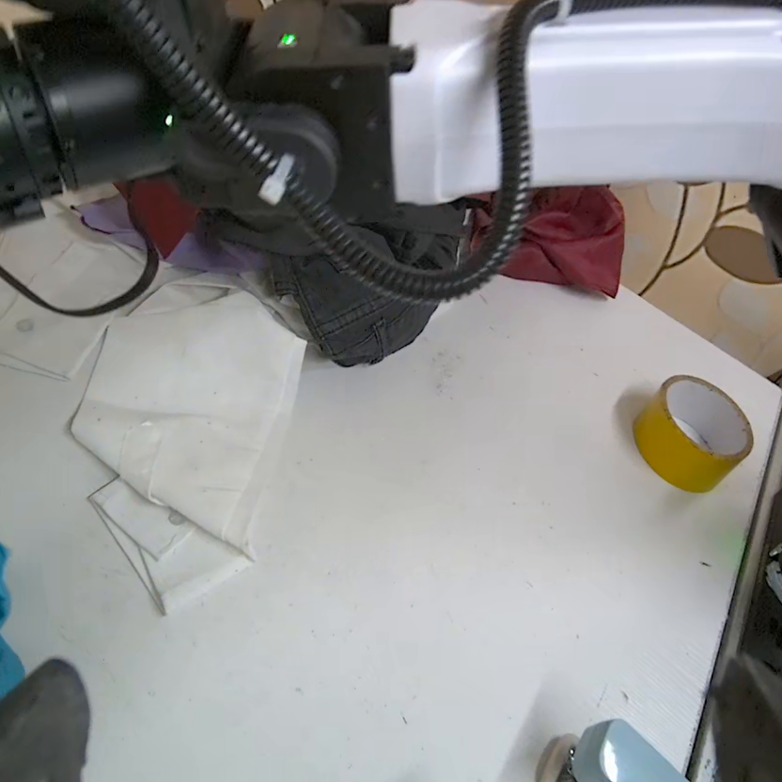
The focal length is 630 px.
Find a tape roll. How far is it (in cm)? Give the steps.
Position in the image: (693, 432)
Opposite edges: (653, 471), (729, 396)
Size in the image = √((729 − 653)² + (471 − 396)²) = 107 px
Actual size ≈ 10.1 cm
Depth = focal length × actual size ÷ size in the image = 630 × 10.1 ÷ 107 = 59.5 cm
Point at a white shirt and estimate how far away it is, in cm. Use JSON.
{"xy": [187, 409], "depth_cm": 47.8}
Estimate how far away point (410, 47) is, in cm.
21.8
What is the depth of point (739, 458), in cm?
54.4
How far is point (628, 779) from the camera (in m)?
0.334
